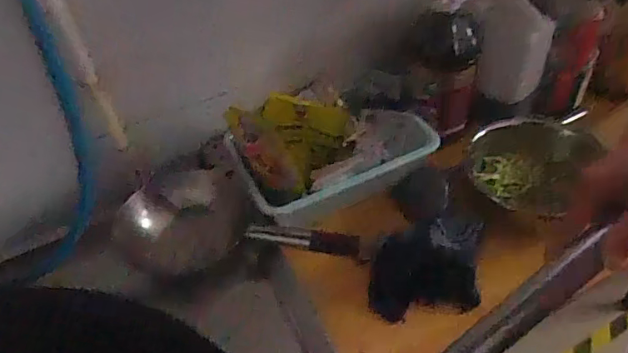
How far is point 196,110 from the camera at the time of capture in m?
0.961

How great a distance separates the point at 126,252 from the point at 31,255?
19.7 centimetres

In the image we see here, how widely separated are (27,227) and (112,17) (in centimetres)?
39.5

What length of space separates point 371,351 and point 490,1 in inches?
30.08

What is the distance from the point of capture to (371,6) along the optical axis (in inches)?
35.85

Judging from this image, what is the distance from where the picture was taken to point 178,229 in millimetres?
806

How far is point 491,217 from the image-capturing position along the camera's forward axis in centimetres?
79.3

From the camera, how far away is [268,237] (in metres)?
0.743

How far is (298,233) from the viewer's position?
73.2cm

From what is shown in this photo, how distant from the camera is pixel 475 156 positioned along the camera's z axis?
90.8 cm

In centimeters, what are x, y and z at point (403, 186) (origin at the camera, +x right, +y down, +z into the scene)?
(16.4, 1.8, 87.2)

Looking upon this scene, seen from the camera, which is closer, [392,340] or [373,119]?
[392,340]

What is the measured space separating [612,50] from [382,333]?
76.8 cm

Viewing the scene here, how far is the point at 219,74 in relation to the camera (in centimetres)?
93.8

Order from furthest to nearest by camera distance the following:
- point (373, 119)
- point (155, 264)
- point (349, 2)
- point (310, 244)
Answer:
1. point (373, 119)
2. point (349, 2)
3. point (155, 264)
4. point (310, 244)

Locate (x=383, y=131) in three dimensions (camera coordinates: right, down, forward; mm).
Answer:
(146, -93, 994)

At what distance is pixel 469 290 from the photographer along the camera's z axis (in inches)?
30.20

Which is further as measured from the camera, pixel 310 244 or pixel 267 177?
pixel 267 177

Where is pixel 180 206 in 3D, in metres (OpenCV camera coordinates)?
(-0.231, 0.052, 0.820)

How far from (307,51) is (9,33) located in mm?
509

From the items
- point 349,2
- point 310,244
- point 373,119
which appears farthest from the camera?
point 373,119

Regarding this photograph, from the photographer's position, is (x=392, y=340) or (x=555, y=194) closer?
(x=392, y=340)

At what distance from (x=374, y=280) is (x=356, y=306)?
53mm
